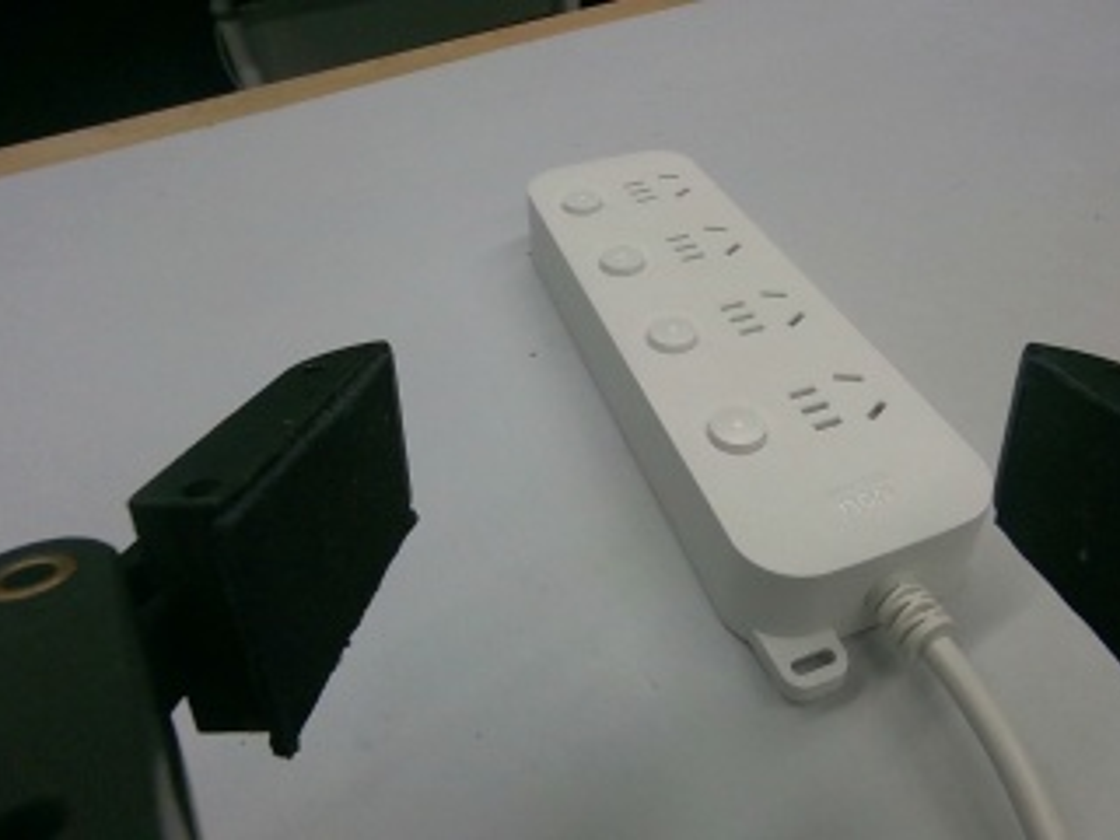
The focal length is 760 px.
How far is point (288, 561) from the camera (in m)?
0.075
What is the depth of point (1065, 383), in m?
0.091
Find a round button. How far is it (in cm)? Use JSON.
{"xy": [736, 428], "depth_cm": 19.1}
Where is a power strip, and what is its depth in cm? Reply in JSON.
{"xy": [817, 481], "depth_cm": 18.1}
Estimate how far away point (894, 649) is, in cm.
18.1
